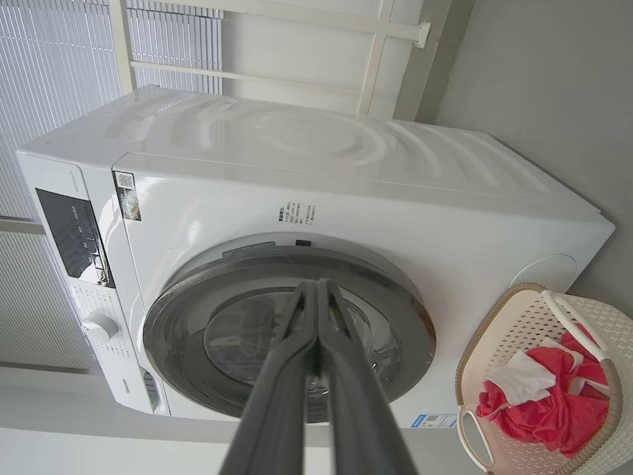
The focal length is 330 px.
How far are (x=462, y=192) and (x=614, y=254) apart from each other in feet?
0.77

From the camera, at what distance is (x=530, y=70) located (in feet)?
2.19

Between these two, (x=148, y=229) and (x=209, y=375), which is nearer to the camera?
(x=148, y=229)

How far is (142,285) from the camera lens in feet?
1.57

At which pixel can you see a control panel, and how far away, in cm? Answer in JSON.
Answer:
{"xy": [73, 233], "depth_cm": 44.3}

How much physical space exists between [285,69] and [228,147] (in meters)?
0.81

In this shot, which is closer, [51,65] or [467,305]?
[467,305]

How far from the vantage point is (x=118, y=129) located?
493 mm

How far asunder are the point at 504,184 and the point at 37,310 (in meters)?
2.26

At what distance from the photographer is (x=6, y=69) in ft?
3.56

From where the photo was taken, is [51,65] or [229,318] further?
[51,65]

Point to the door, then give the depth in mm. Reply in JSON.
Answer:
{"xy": [413, 316], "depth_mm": 468}

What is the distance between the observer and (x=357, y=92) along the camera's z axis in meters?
1.19

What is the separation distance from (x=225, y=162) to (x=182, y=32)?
3.004 feet

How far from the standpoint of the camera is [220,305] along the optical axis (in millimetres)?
483

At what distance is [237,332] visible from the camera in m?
0.55

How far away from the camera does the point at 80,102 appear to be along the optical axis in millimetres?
1171

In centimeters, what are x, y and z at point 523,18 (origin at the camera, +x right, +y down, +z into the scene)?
(44.9, -47.6, 69.9)

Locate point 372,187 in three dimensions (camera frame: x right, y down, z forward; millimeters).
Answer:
(73, -66, 436)
